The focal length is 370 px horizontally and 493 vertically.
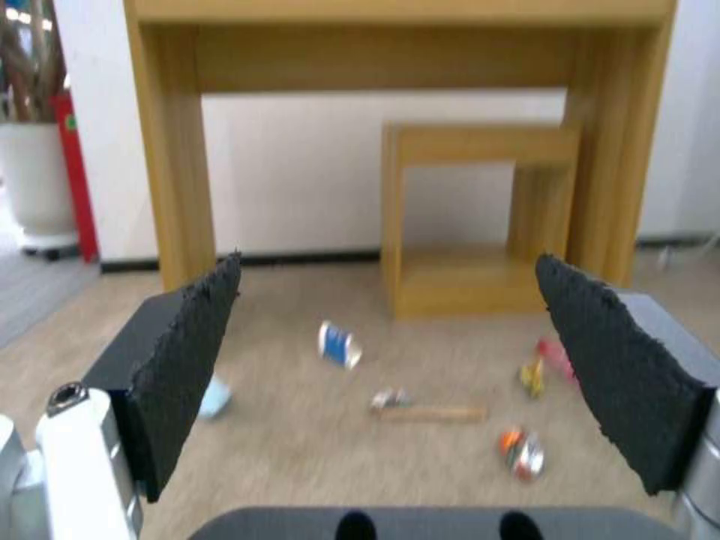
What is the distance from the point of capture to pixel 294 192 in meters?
1.567

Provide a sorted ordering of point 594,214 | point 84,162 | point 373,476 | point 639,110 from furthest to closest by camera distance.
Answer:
1. point 84,162
2. point 594,214
3. point 639,110
4. point 373,476

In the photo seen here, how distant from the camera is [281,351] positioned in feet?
3.481

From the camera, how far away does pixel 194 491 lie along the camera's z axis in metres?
0.676

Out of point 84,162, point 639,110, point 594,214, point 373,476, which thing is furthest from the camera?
point 84,162

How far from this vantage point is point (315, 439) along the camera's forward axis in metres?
0.779

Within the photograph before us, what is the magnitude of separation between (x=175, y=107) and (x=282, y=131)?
1.801 feet

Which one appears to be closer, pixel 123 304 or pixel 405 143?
pixel 405 143

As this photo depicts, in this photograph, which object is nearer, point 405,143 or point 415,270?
point 405,143

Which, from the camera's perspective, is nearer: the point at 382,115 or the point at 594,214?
the point at 594,214

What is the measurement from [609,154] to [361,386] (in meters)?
0.917

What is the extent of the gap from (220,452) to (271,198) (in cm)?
97.2

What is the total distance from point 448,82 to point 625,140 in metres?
0.550

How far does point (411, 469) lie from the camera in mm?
711

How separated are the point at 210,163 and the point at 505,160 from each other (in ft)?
3.816

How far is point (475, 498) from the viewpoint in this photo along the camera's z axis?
65.6 cm

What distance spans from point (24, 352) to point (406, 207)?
138.5 centimetres

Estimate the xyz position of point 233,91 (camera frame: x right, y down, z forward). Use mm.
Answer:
(-425, -453, 1203)

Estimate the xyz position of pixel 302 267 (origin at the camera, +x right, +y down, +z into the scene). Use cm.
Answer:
(-25.7, -1.3, 160.7)

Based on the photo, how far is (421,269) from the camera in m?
1.334

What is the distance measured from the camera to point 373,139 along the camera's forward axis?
154.7 centimetres

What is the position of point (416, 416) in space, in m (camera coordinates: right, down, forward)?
(0.130, 0.251, 0.828)

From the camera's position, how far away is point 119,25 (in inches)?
53.64
